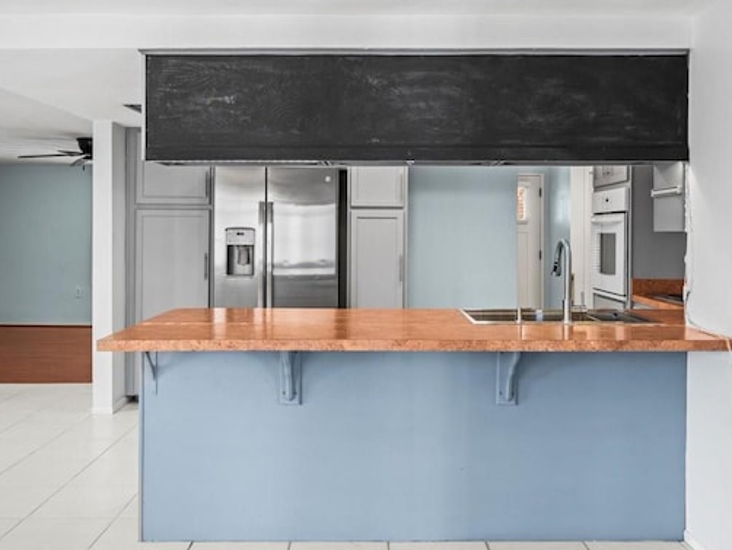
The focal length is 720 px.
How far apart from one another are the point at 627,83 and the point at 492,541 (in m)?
2.11

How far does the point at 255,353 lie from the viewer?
10.5 feet

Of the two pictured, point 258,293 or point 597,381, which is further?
point 258,293

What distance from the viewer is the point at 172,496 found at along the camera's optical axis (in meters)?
3.21

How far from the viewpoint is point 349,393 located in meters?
3.23

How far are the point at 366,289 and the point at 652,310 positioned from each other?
2.24 m

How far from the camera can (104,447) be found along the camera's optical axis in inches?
180

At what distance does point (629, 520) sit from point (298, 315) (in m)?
1.78

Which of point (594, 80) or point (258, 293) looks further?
point (258, 293)

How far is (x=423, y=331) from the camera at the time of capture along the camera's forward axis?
2.97 metres

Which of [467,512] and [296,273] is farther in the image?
[296,273]

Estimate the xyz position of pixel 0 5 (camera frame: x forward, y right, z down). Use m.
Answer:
(3.03, -1.56, -1.15)

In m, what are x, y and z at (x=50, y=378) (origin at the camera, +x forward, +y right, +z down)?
(6.75, -2.94, 0.96)

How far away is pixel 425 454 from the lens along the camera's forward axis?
127 inches

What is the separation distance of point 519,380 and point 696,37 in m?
1.69

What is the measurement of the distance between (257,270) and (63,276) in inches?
253

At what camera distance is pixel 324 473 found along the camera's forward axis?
3.22 metres

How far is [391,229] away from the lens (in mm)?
5447

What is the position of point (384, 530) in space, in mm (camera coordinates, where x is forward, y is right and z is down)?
(3214, 81, 1122)

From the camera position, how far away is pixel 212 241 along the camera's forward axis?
210 inches

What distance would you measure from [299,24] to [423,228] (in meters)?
2.82
